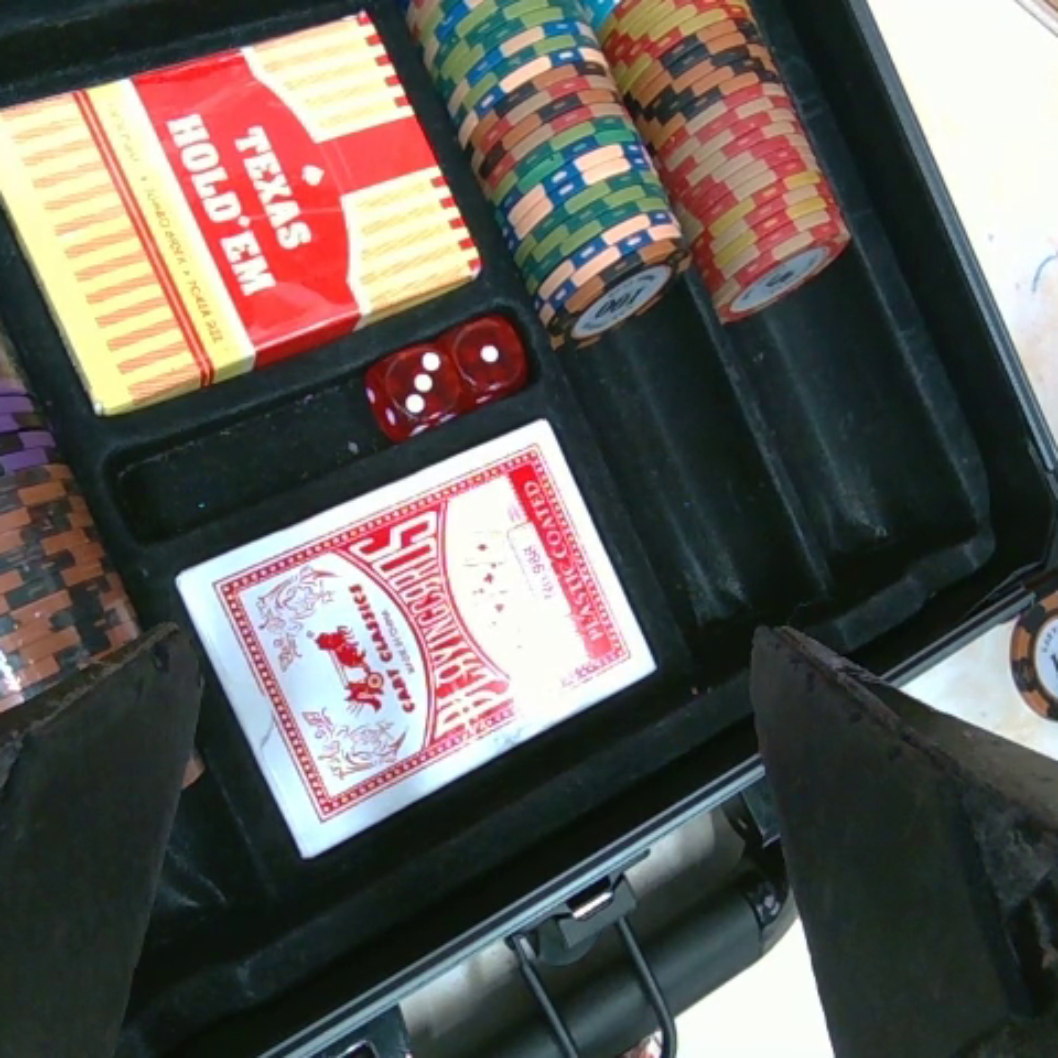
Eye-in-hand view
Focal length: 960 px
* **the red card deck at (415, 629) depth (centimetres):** 20.8
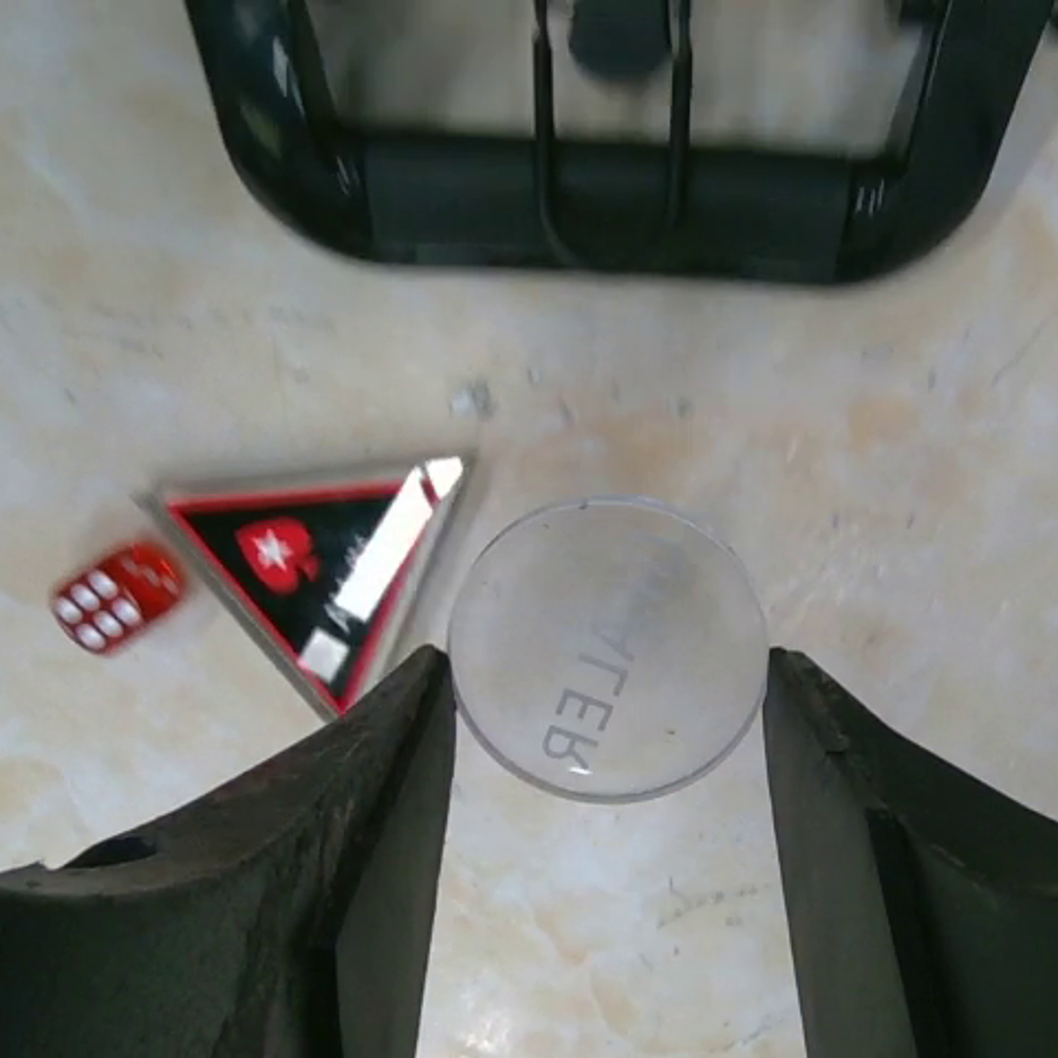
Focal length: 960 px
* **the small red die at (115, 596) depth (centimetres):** 19.0
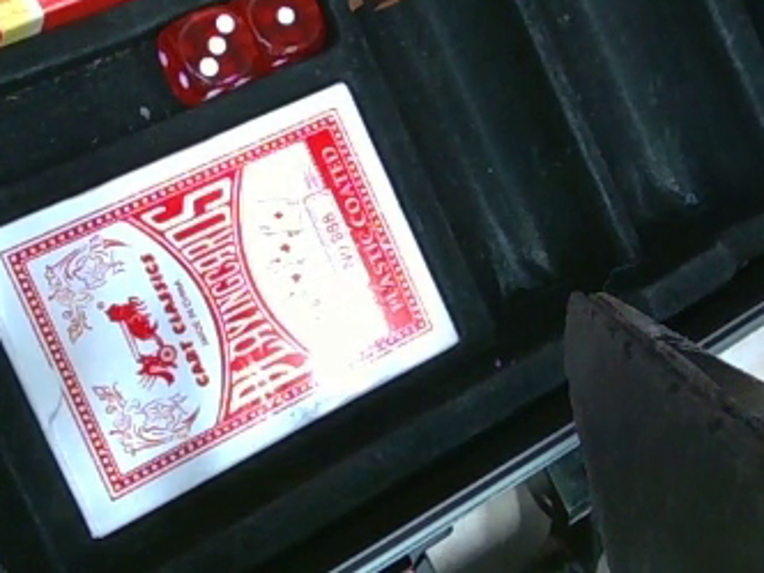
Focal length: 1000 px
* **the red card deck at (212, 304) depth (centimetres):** 21.0
